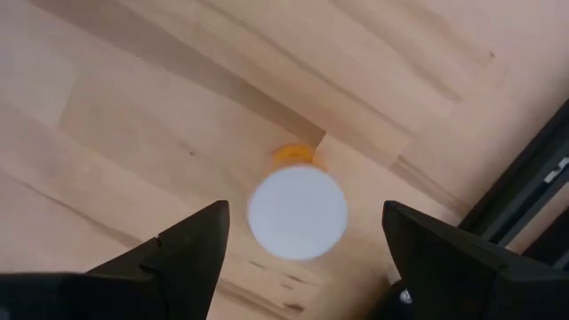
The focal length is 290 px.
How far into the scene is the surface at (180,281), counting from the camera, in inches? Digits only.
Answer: 2.6
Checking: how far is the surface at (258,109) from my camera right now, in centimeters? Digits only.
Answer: 18.5
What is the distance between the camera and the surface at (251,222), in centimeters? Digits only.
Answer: 13.1
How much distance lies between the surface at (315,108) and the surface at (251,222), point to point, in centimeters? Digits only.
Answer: 8.9
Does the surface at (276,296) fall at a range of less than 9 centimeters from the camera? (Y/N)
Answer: N
